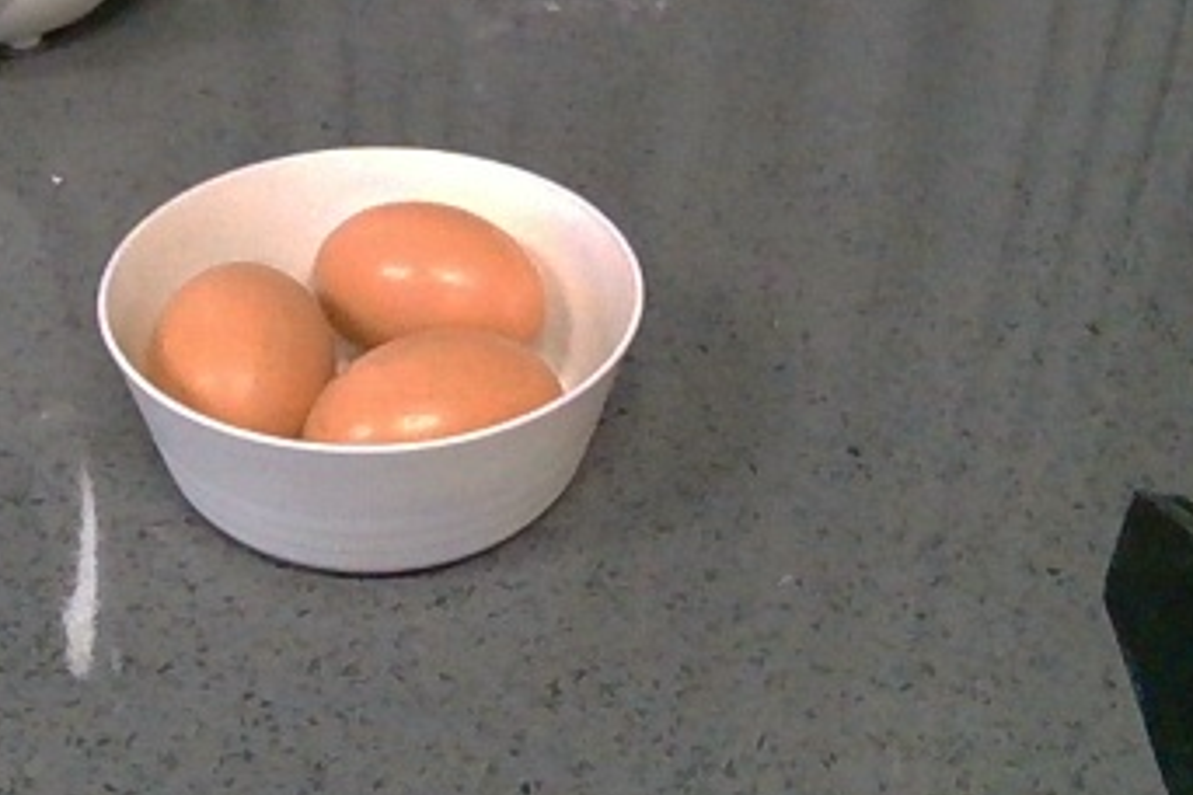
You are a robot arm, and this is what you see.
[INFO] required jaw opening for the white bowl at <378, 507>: 109 mm
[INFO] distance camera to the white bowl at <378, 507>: 272 mm
